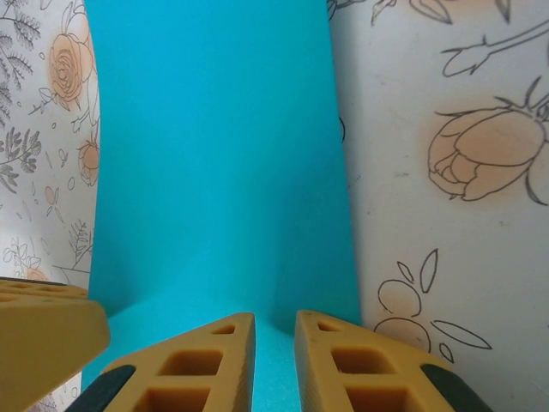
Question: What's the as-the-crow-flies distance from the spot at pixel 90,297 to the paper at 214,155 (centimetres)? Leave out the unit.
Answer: 8.7

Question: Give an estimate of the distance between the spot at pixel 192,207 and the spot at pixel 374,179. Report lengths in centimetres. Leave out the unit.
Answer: 5.8

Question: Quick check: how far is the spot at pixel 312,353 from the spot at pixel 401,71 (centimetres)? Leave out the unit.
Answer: 6.0

